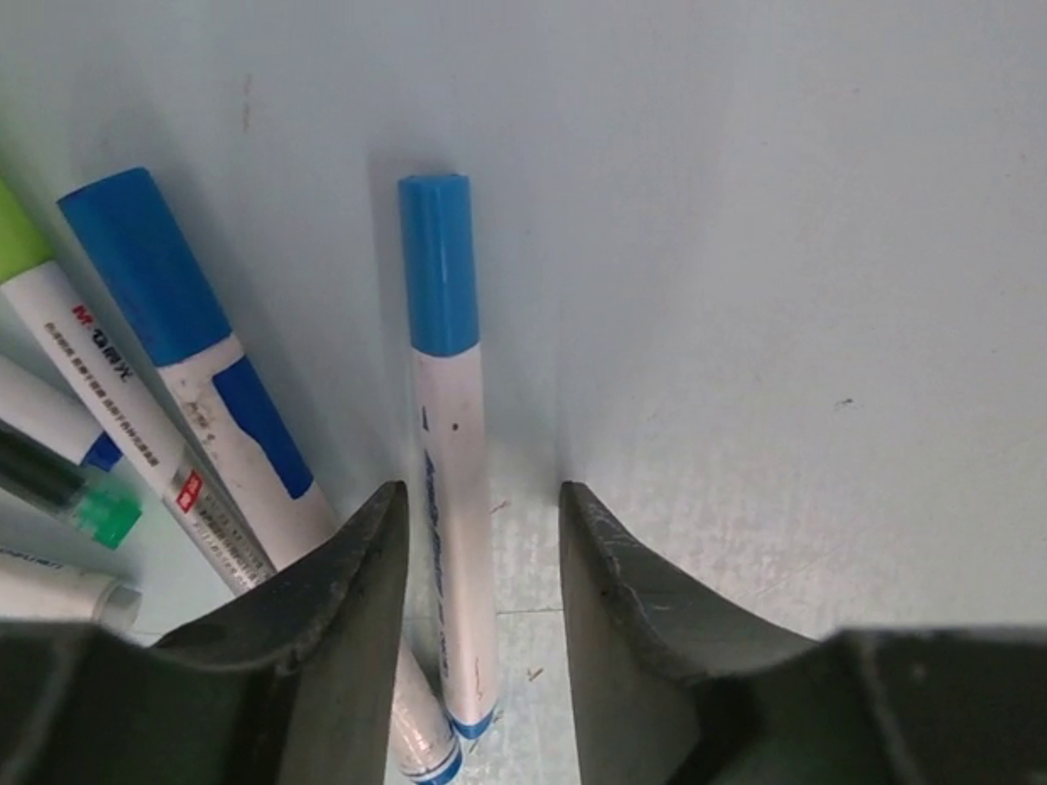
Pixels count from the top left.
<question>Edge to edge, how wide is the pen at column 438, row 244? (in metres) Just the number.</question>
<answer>0.012</answer>
